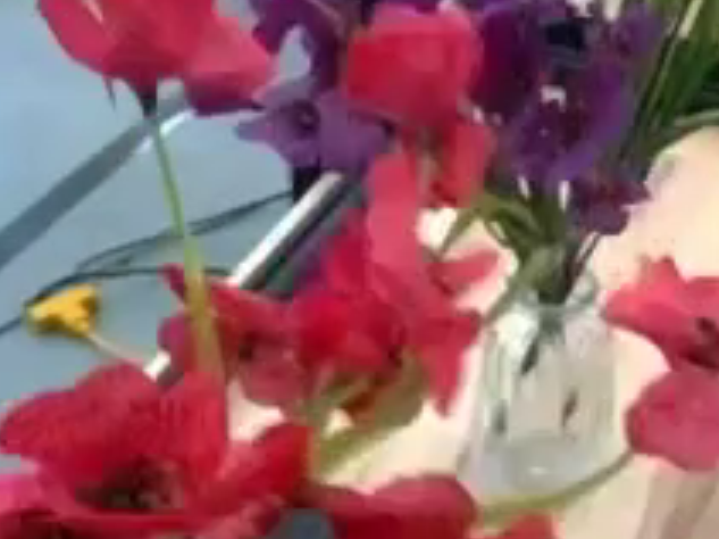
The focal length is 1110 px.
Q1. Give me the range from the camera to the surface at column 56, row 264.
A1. 200.9 cm

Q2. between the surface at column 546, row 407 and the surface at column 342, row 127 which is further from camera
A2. the surface at column 546, row 407

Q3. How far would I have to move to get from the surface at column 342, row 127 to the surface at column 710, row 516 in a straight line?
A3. 29.6 cm

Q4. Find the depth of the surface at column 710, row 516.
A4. 48.0 cm

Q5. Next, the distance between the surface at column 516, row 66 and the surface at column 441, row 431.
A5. 28.4 cm

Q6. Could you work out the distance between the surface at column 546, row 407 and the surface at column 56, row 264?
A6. 165.5 cm

